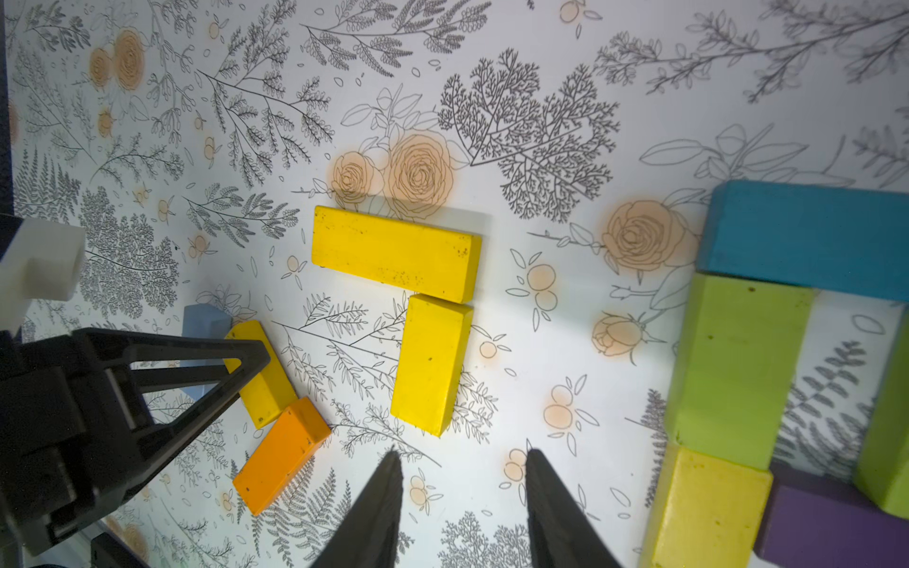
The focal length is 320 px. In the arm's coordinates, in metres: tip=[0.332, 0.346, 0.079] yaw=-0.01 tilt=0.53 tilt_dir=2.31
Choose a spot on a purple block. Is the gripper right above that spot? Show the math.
Purple block: at (825, 527)
Spot straight below the gripper: (510, 387)
Error right in the picture ≈ 0.109 m
Error up in the picture ≈ -0.023 m
Picture right, in the arm's axes = (cos(yaw), sin(yaw)) = (cos(-0.01), sin(-0.01)) = (1.000, -0.010)
Picture up, in the arm's axes = (-sin(yaw), cos(yaw)) = (0.010, 1.000)
Move = error right · picture right + error up · picture up = 0.109 · (1.000, -0.010) + (-0.023) · (0.010, 1.000) = (0.109, -0.024) m
New position = tip + move = (0.332, 0.346) + (0.109, -0.024) = (0.441, 0.322) m
Length of the move = √(0.109² + (-0.024)²) = 0.112 m
Lined up (within 0.02 m)? 0.112 ≥ 0.02, so no
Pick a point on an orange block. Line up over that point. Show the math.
Orange block: at (301, 430)
Spot straight below the gripper: (510, 387)
Error right in the picture ≈ -0.123 m
Error up in the picture ≈ -0.039 m
Picture right, in the arm's axes = (cos(yaw), sin(yaw)) = (cos(-0.01), sin(-0.01)) = (1.000, -0.010)
Picture up, in the arm's axes = (-sin(yaw), cos(yaw)) = (0.010, 1.000)
Move = error right · picture right + error up · picture up = -0.123 · (1.000, -0.010) + (-0.039) · (0.010, 1.000) = (-0.123, -0.038) m
New position = tip + move = (0.332, 0.346) + (-0.123, -0.038) = (0.209, 0.308) m
Length of the move = √((-0.123)² + (-0.038)²) = 0.129 m
Lined up to begin with (within 0.02 m)? 0.129 ≥ 0.02, so no
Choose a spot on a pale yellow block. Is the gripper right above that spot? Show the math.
Pale yellow block: at (711, 493)
Spot straight below the gripper: (510, 387)
Error right in the picture ≈ 0.078 m
Error up in the picture ≈ -0.020 m
Picture right, in the arm's axes = (cos(yaw), sin(yaw)) = (cos(-0.01), sin(-0.01)) = (1.000, -0.010)
Picture up, in the arm's axes = (-sin(yaw), cos(yaw)) = (0.010, 1.000)
Move = error right · picture right + error up · picture up = 0.078 · (1.000, -0.010) + (-0.020) · (0.010, 1.000) = (0.078, -0.021) m
New position = tip + move = (0.332, 0.346) + (0.078, -0.021) = (0.410, 0.325) m
Length of the move = √(0.078² + (-0.021)²) = 0.081 m
Lined up (within 0.02 m)? 0.081 ≥ 0.02, so no
